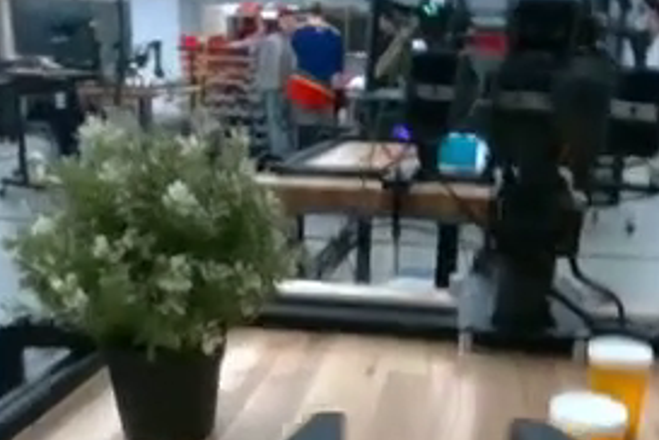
With x counting up from the image's left edge, would assigning the plant at <153, 259>'s x to the round white cap at <614, 351> by mistake give an x that is too large or too small?
Answer:
too small
Were the round white cap at <614, 351> swapped with the plant at <153, 259>, would the round white cap at <614, 351> move toward the right side of the frame?
Answer:
no
